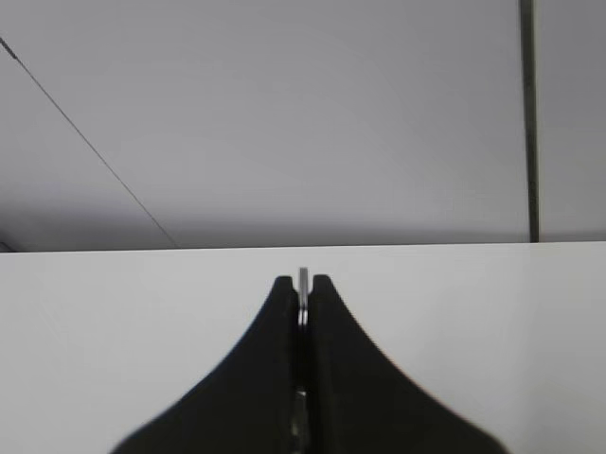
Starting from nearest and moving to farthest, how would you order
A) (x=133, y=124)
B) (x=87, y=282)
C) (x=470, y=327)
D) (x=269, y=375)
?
(x=269, y=375) < (x=470, y=327) < (x=133, y=124) < (x=87, y=282)

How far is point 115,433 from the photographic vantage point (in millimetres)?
378

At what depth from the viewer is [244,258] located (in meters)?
0.462

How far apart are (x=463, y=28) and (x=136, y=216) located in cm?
40.9

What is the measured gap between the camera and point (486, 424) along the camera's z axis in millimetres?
289

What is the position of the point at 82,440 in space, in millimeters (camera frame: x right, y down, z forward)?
(-182, 189, 383)

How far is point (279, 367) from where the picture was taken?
77 millimetres

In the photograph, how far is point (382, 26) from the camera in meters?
0.279

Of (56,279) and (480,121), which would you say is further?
(56,279)

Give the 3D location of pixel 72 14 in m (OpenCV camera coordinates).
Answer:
(-0.169, -0.142, 0.341)

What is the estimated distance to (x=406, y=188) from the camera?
0.375 m

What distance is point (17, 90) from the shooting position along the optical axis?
1.394 ft

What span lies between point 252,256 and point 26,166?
0.927ft

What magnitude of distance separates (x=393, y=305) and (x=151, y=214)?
0.299 meters

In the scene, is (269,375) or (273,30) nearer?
(269,375)

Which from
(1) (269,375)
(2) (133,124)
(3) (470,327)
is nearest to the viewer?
(1) (269,375)

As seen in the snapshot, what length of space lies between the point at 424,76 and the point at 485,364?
0.194 m

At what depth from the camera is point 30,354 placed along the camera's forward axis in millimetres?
473

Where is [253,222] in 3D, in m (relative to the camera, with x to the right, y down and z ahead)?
(-0.054, 0.014, 0.481)

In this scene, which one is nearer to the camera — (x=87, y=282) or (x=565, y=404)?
(x=565, y=404)

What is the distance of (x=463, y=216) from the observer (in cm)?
37.9

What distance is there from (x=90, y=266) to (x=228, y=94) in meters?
0.303

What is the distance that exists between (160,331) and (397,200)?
249mm
